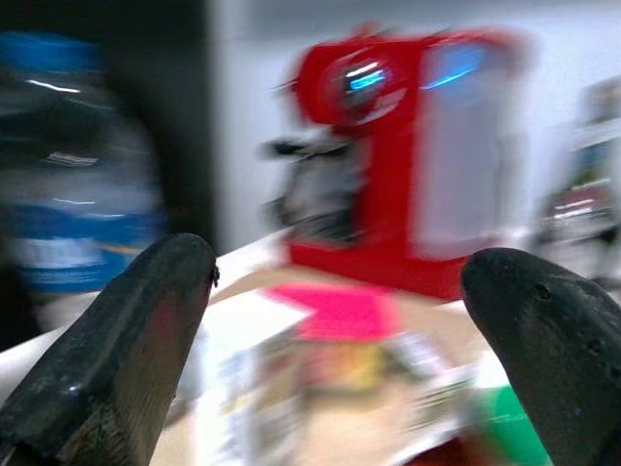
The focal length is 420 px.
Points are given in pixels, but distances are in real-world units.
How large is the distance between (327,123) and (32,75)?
1.044ft

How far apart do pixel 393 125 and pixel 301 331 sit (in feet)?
0.92

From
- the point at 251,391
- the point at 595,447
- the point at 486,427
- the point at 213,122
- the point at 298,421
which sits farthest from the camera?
the point at 213,122

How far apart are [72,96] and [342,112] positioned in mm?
297

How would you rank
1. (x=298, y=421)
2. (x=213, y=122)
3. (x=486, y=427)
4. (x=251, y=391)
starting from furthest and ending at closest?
(x=213, y=122) > (x=298, y=421) > (x=251, y=391) > (x=486, y=427)

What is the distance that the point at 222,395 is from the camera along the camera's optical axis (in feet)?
0.68

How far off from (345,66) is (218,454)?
37.4 cm

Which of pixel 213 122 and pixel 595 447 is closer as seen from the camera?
pixel 595 447

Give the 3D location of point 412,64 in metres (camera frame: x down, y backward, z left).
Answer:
(-0.168, -0.403, -0.102)

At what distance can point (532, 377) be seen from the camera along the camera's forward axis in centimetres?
7.6

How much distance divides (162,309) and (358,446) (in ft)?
0.69

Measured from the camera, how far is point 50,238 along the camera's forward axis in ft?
0.70

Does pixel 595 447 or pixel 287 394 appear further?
pixel 287 394

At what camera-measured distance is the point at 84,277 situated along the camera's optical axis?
0.22 metres

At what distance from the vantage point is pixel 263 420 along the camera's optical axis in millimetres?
208

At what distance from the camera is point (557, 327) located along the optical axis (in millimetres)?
68

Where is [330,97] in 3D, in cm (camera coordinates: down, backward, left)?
(-14.9, -44.8, -2.3)

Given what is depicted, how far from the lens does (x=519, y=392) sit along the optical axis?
8.1 centimetres

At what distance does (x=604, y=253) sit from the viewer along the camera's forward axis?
1.421ft

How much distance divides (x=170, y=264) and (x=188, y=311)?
0.038ft

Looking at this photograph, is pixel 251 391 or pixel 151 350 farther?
pixel 251 391

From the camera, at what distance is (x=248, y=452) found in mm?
205

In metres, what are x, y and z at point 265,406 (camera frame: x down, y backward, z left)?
(0.087, -0.208, 0.023)
